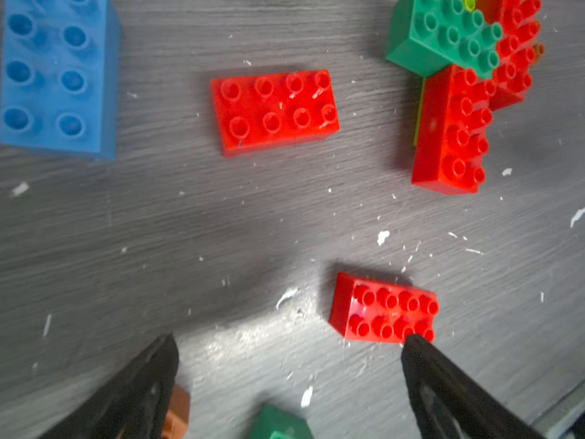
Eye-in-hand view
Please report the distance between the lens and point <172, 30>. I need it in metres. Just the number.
0.120
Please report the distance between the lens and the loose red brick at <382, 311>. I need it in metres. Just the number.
0.148
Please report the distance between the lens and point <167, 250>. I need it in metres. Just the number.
0.122
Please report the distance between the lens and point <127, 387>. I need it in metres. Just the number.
0.069
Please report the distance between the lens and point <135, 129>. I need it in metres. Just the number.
0.115
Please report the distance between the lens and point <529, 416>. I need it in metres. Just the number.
0.232
